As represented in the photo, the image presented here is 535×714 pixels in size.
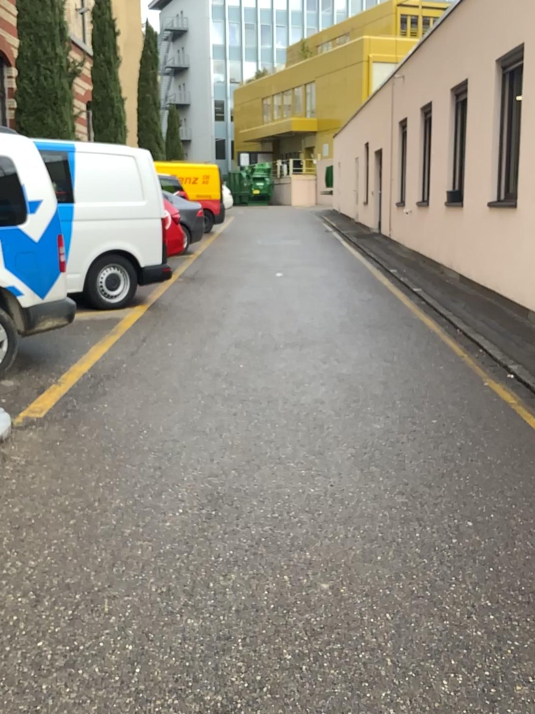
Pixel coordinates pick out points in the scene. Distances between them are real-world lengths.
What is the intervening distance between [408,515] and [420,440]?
974 millimetres

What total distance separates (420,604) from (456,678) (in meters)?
0.43

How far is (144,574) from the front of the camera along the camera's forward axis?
10.3 ft

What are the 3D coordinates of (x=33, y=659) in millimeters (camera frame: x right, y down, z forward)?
(-746, 966, 2579)

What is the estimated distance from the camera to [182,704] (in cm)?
240

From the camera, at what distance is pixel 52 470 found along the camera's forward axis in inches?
165

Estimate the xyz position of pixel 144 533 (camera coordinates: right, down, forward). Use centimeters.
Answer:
(-53, 76, 348)

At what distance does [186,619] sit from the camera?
283cm

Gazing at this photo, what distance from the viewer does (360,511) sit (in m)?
3.72

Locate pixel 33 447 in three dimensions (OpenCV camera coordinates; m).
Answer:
(-1.32, 0.51, 4.50)

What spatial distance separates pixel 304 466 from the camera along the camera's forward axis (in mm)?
4249

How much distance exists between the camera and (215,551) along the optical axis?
10.9 ft

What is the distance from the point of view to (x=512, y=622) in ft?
9.37

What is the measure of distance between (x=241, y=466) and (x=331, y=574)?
1195 mm

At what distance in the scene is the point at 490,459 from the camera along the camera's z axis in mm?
4389
